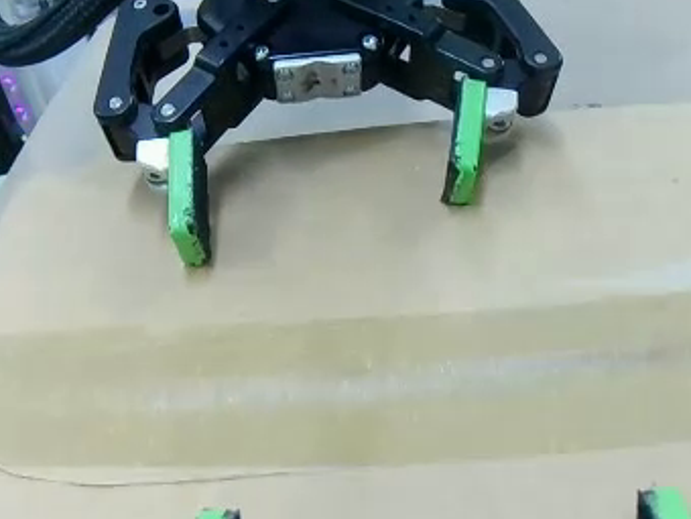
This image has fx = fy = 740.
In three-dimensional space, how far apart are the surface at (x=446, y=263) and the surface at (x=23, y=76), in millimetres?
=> Looks like 1981 millimetres.
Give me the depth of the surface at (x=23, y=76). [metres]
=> About 1.890 metres from the camera.
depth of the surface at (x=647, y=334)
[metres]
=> It's roughly 0.190 metres from the lens.
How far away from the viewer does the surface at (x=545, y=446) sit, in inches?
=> It's roughly 6.6 inches from the lens.
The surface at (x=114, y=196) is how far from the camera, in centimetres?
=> It's 27.5 centimetres away.
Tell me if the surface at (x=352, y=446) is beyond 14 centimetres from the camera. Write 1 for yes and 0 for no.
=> 1
